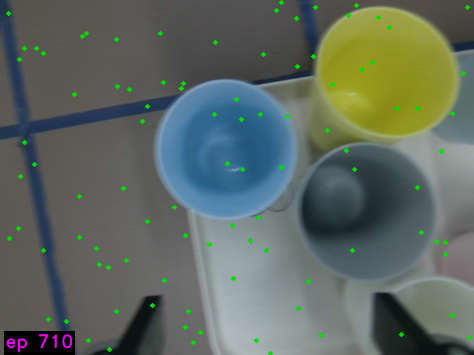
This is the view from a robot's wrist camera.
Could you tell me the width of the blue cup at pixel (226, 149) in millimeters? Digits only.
75
